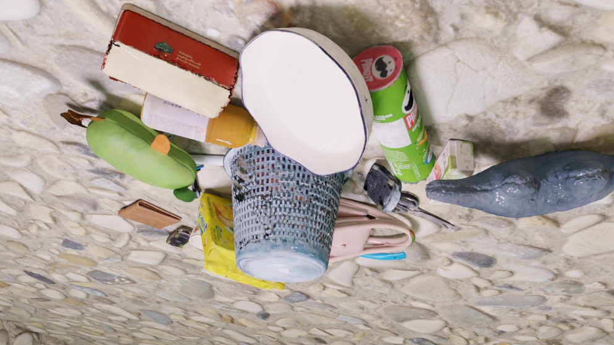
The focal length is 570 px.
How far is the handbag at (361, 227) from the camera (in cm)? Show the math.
Endpoints: (332, 235), (414, 235)
Real span: about 16.7 cm
Apparent span = 414 - 332 = 82 px
Depth = focal length * real span / apparent span = 570 * 16.7 / 82 = 116.1 cm
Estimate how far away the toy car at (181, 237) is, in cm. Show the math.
Endpoints: (183, 225), (175, 246)
Real span: about 5.6 cm
Apparent span = sqrt((183 - 175)^2 + (246 - 225)^2) = 22 px
Depth = focal length * real span / apparent span = 570 * 5.6 / 22 = 145.1 cm
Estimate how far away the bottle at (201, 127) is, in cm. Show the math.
Endpoints: (140, 114), (261, 129)
Real span: about 18.3 cm
Apparent span = sqrt((261 - 140)^2 + (129 - 114)^2) = 122 px
Depth = focal length * real span / apparent span = 570 * 18.3 / 122 = 85.5 cm
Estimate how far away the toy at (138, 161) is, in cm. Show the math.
Endpoints: (67, 110), (198, 195)
Real span: about 25.7 cm
Apparent span = sqrt((198 - 67)^2 + (195 - 110)^2) = 156 px
Depth = focal length * real span / apparent span = 570 * 25.7 / 156 = 93.9 cm
